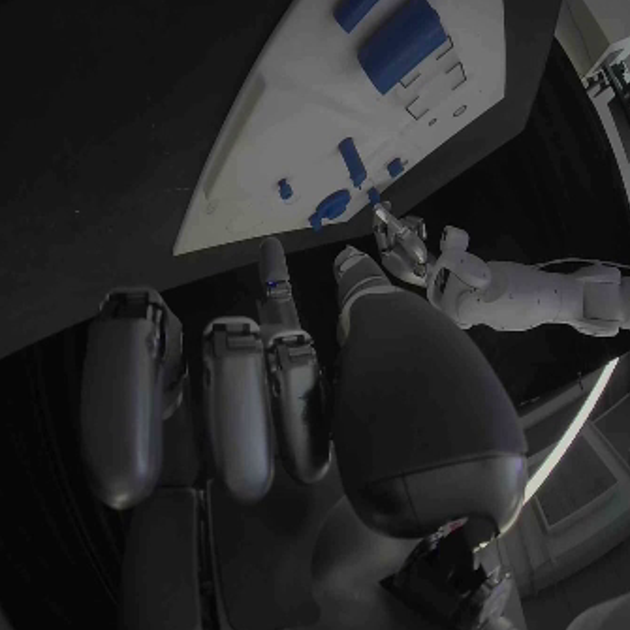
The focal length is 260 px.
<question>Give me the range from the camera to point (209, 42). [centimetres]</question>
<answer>10.7 cm.</answer>
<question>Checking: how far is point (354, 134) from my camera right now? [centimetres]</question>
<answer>22.9 cm.</answer>
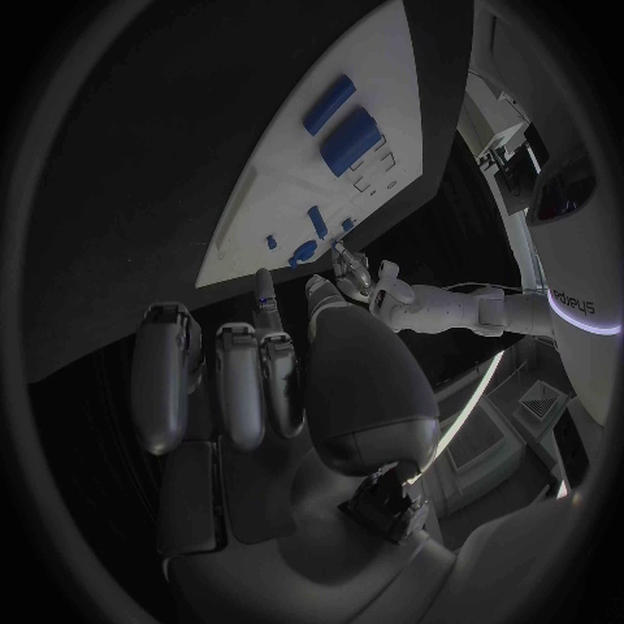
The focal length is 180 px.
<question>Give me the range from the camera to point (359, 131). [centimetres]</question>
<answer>13.2 cm.</answer>
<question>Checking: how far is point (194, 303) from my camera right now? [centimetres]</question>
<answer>34.0 cm.</answer>
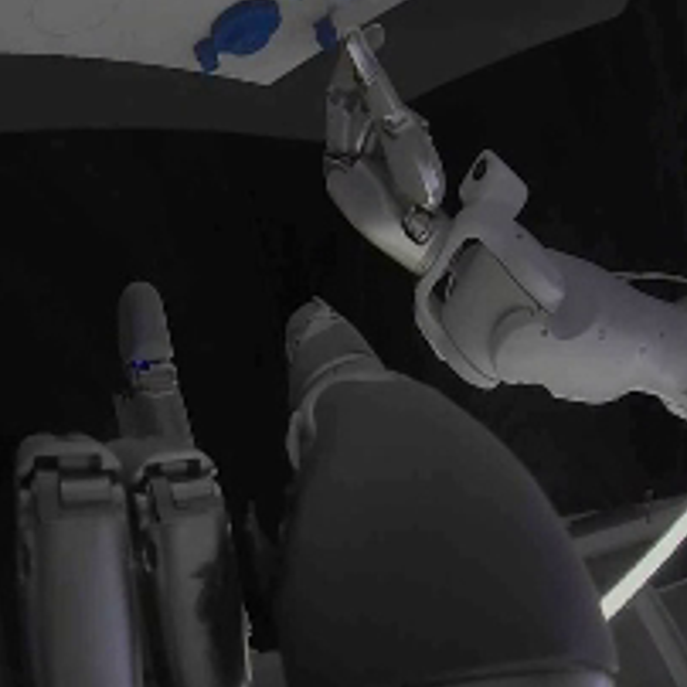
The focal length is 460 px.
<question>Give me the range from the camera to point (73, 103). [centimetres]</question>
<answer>35.4 cm.</answer>
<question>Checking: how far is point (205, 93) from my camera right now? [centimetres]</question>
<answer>47.4 cm.</answer>
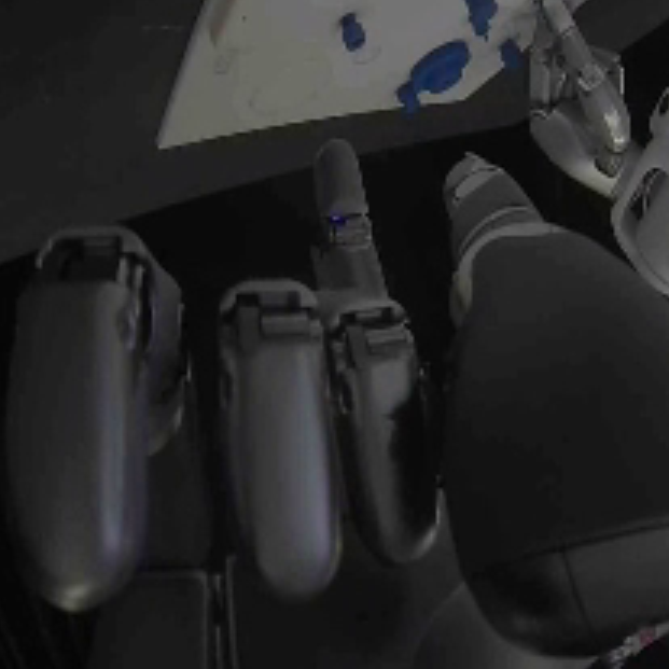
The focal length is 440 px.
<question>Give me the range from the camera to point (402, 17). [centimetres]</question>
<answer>25.0 cm.</answer>
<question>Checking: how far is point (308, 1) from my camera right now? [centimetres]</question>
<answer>19.9 cm.</answer>
